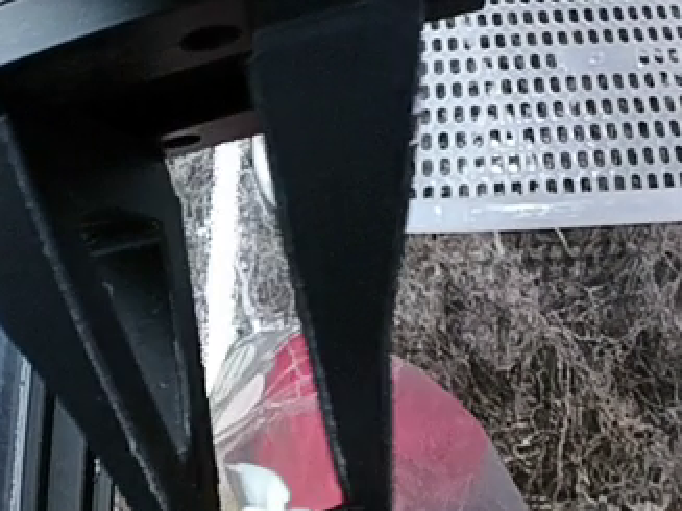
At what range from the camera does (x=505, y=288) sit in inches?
14.25

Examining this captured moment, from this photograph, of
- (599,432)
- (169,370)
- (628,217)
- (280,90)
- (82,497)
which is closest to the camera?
(280,90)

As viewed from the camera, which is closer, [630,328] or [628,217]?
[628,217]

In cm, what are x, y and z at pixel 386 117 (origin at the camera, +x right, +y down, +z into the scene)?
(0.5, -1.5, 7.8)

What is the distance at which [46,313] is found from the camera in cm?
8.7

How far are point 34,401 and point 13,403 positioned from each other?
0.014 metres

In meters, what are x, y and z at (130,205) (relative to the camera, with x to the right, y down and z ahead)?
(-0.035, -0.008, 0.114)

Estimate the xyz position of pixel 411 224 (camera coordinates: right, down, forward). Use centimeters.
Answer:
(2.7, -1.2, 27.2)

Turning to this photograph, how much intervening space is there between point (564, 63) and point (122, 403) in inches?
14.17

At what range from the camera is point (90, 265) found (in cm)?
9.4

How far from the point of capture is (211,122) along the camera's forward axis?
0.126 m

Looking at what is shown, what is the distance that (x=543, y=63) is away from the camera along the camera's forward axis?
1.281 feet

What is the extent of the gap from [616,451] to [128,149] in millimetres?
296

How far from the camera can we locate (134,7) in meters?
0.076

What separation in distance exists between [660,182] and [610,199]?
12.2 centimetres

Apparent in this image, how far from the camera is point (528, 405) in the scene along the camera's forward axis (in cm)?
34.2

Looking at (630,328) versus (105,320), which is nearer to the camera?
(105,320)

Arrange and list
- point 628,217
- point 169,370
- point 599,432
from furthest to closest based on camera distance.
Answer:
point 599,432 > point 628,217 > point 169,370

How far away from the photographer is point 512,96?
387 millimetres

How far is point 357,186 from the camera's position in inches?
3.16

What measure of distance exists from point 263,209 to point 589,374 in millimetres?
195

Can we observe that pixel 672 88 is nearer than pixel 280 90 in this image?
No

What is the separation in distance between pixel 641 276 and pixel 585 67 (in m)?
0.124
